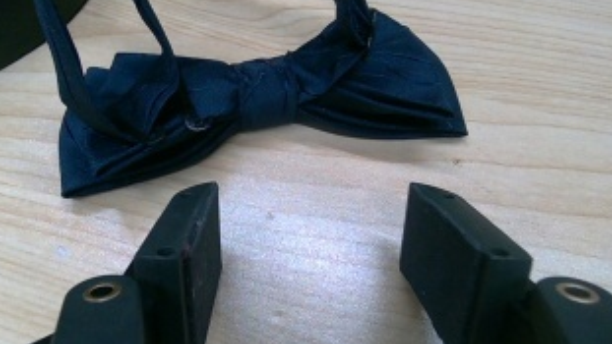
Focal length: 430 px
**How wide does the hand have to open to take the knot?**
0.016 m.

